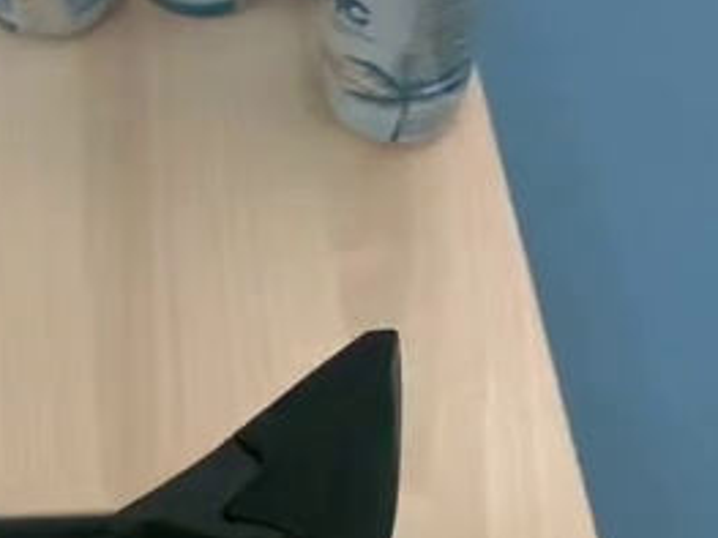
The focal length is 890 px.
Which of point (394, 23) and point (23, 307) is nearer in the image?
point (394, 23)

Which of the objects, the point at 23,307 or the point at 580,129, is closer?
the point at 23,307

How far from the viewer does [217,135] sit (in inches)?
13.76

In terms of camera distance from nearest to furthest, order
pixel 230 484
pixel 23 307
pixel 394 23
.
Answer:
pixel 230 484 < pixel 394 23 < pixel 23 307

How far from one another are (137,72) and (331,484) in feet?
1.01

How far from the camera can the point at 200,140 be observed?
13.74 inches

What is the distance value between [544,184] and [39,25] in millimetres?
209

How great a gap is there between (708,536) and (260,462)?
0.31 m

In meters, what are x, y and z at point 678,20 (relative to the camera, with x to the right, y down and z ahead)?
(0.159, -0.125, 0.421)

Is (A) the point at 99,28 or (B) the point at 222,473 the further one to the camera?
(A) the point at 99,28

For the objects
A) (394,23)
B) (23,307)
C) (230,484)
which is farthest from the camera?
(23,307)

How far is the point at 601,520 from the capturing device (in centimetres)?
33.7

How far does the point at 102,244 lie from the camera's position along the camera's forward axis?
0.34 meters

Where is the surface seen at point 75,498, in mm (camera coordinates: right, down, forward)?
(-87, 72, 305)

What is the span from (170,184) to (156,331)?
56 mm

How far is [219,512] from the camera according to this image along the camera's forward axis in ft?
0.22

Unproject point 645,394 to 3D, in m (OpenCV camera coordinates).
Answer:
(0.118, 0.052, 0.355)

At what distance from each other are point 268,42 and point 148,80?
4.8cm

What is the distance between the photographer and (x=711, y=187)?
388 mm

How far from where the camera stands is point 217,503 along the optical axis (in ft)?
0.22

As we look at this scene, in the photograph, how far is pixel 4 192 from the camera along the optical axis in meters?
0.34

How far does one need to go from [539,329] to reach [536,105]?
0.416ft

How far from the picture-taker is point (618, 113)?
0.40 metres
